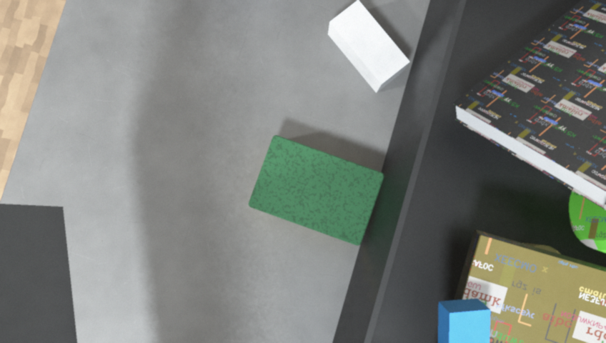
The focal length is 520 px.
Which one is closer up, the surface at (454, 158) or the surface at (587, 128)? Tell me briefly. -> Going with the surface at (587, 128).
Using depth, how far is the block at pixel (367, 46) from the surface at (276, 205) (mm)? Answer in a sentence. -> I'd say 179 mm.
Measure the surface at (587, 128) to the sponge at pixel (316, 190), straight line. Report lengths in mm. Answer in a sentence. -> My estimate is 231 mm.
camera to the sponge at pixel (316, 190) distance pls
Report lengths in mm. Tell me briefly. -> 489 mm or so.
what depth is the block at pixel (367, 46) at
Report lengths in mm. Tell me briefly. -> Around 507 mm.
What's the depth to the surface at (230, 151) (mm)? Answer in a sentence. -> It's 533 mm away.
